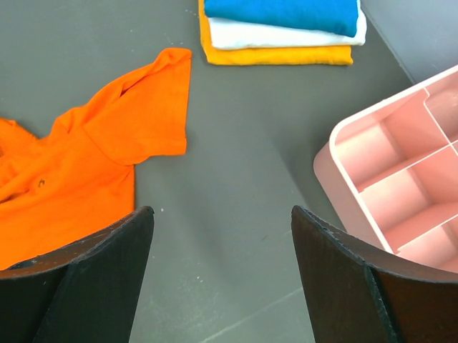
> How much left-right adjustment before the fingers are lined up with the orange fabric at (67, 181)?
left 17.5 centimeters
> My fingers vs the pink compartment tray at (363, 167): how far apart, left to right?
right 16.1 centimeters
> Please estimate how far the orange fabric at (67, 181) lies ahead of the gripper tips along its pointing axis.
11.2 centimeters
